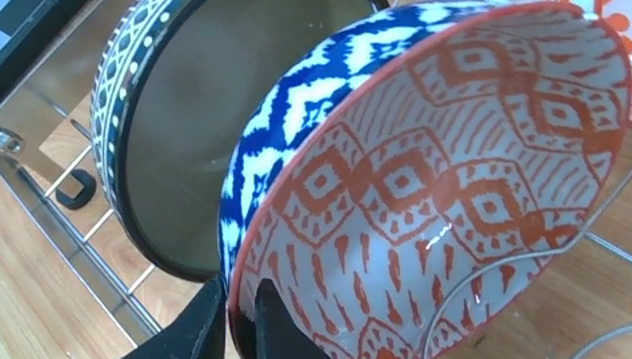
How much distance separates the camera from pixel (320, 59)? Use a full sentence. Along the camera's viewing axis, pixel (320, 59) is 4.9 in out.
Which is more close to camera, pixel (138, 128) or pixel (2, 175)? Use a full sentence. In the comparison between pixel (138, 128) and pixel (2, 175), the closer to the camera is pixel (138, 128).
Can you see whether pixel (283, 291) or pixel (480, 220) is farther from the camera? Use a full sentence. As for pixel (283, 291) and pixel (480, 220), the farther away is pixel (480, 220).
